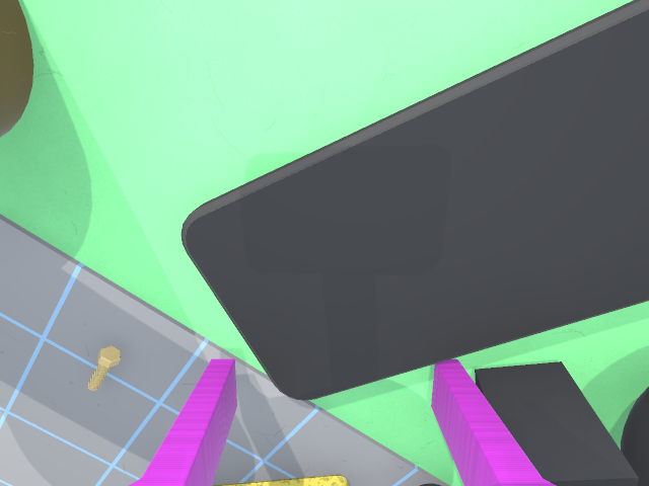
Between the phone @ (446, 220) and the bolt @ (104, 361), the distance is 116 millimeters.
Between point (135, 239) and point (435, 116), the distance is 92 millimeters.
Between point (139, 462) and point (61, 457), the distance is 34 millimeters.
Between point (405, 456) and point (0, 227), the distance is 156 millimeters.
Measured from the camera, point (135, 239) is 120 millimeters away.
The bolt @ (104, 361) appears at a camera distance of 131 millimeters.
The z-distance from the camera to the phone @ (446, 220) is 100 millimeters.
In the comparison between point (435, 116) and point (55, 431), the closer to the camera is point (435, 116).
